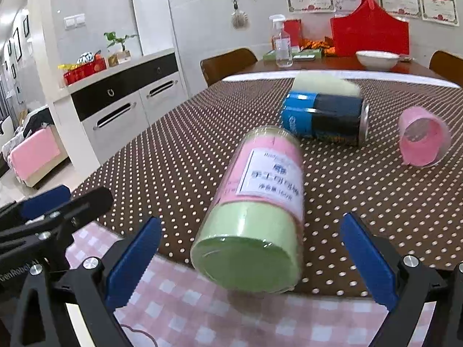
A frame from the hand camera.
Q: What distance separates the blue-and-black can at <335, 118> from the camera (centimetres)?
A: 26.1 cm
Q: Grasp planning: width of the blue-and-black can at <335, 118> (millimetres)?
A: 60 mm
